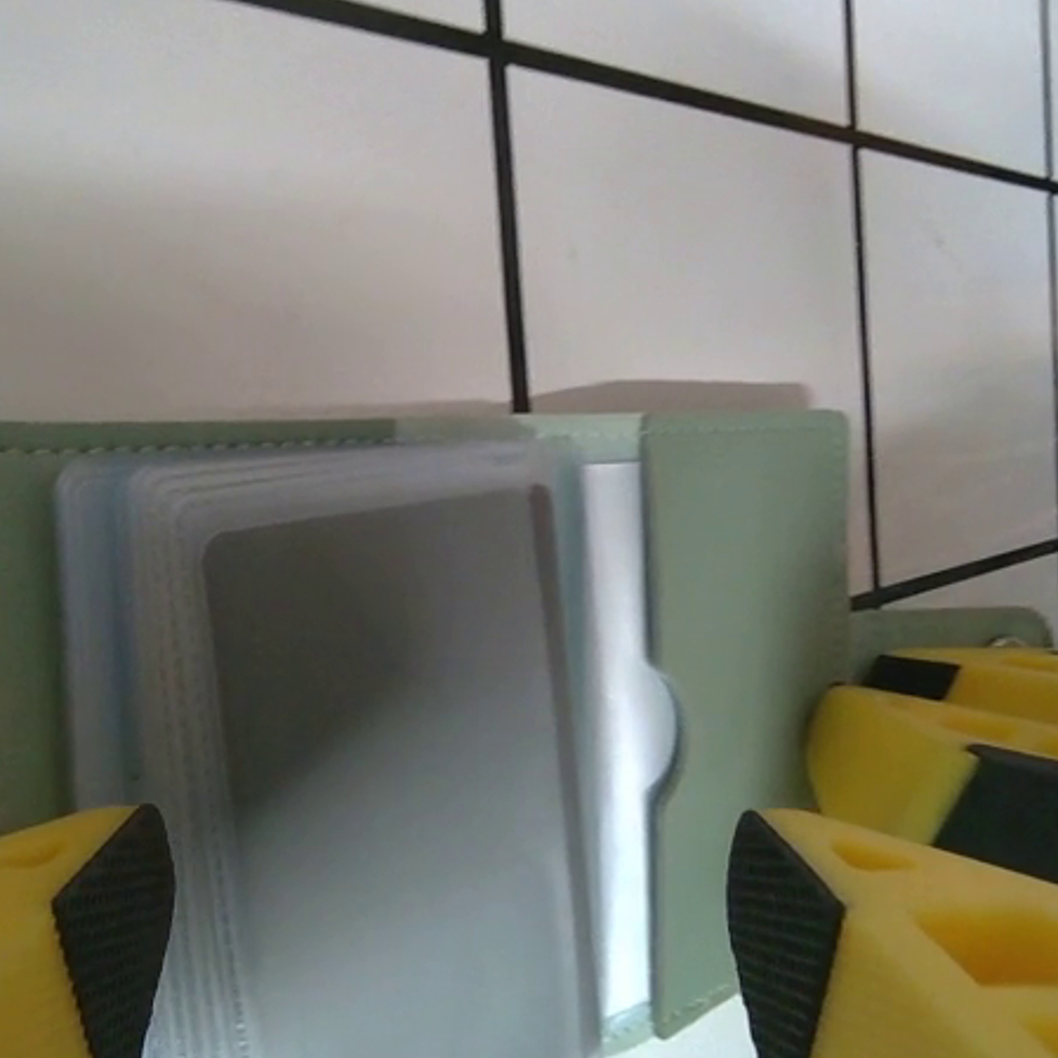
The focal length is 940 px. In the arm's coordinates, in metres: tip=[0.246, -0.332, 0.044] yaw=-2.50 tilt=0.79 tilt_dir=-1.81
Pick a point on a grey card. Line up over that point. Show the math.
Grey card: at (382, 745)
Spot straight below the gripper: (320, 792)
Offset right in the picture ~ 0.009 m
Offset up in the picture ~ 0.004 m
Picture right, in the arm's axes = (cos(yaw), sin(yaw)) = (cos(-2.50), sin(-2.50)) = (-0.801, -0.598)
Picture up, in the arm's axes = (-sin(yaw), cos(yaw)) = (0.598, -0.801)
Move = offset right * picture right + offset up * picture up = 0.009 * (-0.801, -0.598) + 0.004 * (0.598, -0.801) = (-0.005, -0.009) m
New position = tip + move = (0.246, -0.332) + (-0.005, -0.009) = (0.241, -0.341) m
Length of the move = sqrt((-0.005)**2 + (-0.009)**2) = 0.010 m
Lined up to begin with (within 0.02 m)? 0.010 < 0.02, so yes
